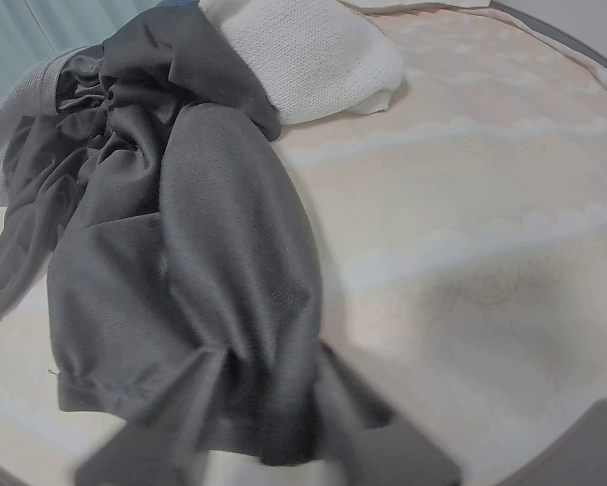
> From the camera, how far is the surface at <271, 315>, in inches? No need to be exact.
The depth is 3 in.
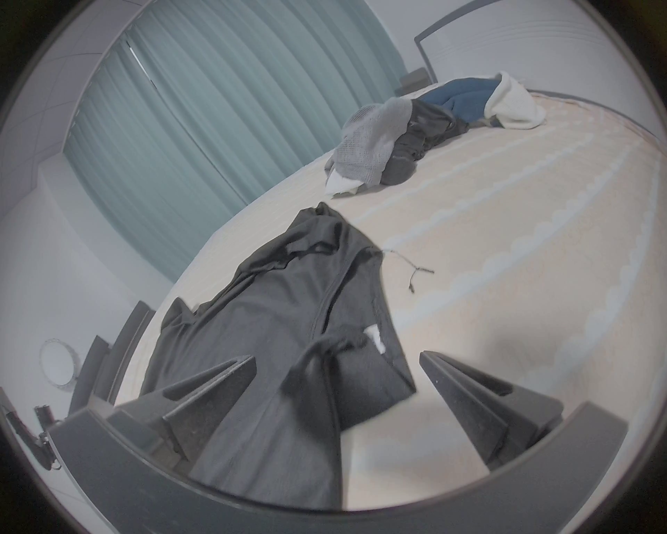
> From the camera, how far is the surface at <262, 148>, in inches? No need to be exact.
The depth is 46 in.
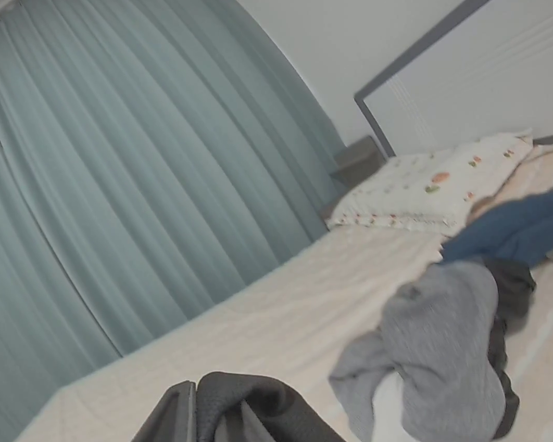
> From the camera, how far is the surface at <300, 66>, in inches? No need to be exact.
The depth is 58 in.
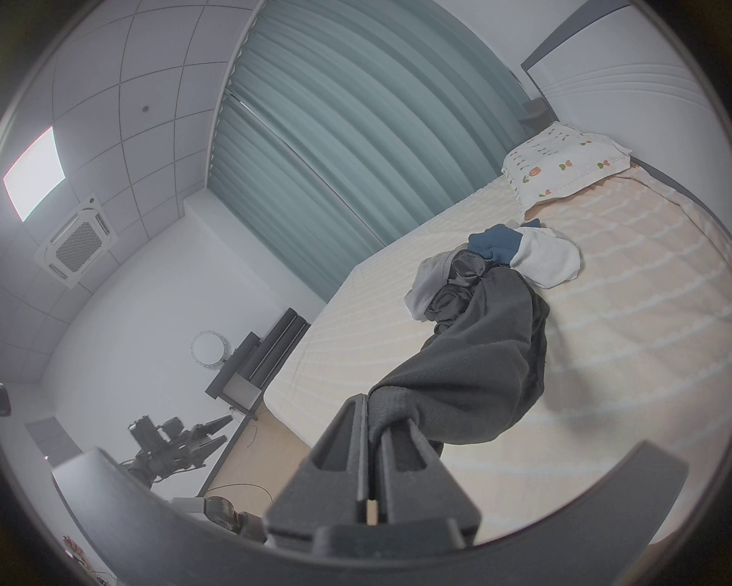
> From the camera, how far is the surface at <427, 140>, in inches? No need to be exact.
The depth is 46 in.
